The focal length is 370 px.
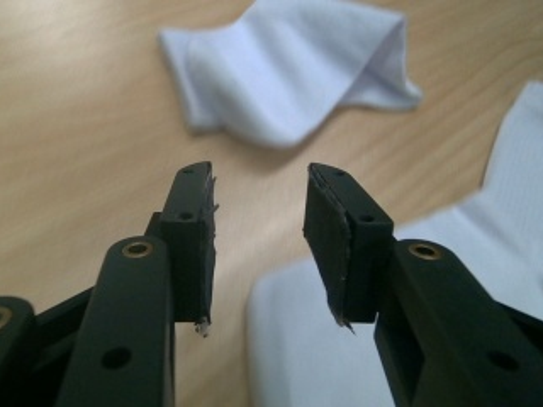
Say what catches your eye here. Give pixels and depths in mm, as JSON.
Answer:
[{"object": "flat sock", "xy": [515, 248], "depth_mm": 185}]

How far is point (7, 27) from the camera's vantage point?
7.61 inches

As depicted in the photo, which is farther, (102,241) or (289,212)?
(289,212)

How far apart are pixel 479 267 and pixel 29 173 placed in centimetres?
20.9

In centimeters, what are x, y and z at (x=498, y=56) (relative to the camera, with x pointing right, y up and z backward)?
(15.4, 10.1, -26.8)

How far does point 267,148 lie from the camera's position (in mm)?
190

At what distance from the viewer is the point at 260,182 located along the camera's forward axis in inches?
7.09

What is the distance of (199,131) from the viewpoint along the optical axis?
7.37 inches

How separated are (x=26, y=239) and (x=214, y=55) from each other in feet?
0.421

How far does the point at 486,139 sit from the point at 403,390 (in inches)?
7.79

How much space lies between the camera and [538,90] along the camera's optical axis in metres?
0.248

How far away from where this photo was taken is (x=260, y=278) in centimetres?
15.7

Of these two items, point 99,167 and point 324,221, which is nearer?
point 324,221

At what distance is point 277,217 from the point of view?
17.3 centimetres

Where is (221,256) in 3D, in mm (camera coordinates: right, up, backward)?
(-22, -23, -158)

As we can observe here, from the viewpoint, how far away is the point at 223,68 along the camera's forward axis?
7.47 inches

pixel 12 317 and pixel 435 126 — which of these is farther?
pixel 435 126

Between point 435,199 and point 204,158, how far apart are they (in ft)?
0.392
